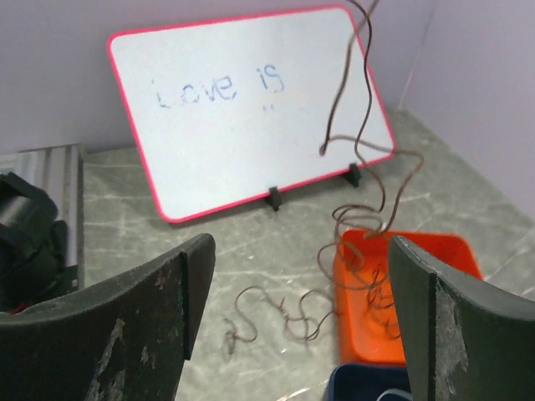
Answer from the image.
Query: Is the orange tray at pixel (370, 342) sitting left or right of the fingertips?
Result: Right
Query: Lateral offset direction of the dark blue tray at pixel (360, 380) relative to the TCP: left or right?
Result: Right
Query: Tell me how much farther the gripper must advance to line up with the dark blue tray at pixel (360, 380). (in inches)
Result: Approximately 0.8 inches
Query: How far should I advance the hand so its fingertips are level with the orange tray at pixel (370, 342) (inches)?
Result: Approximately 2.7 inches
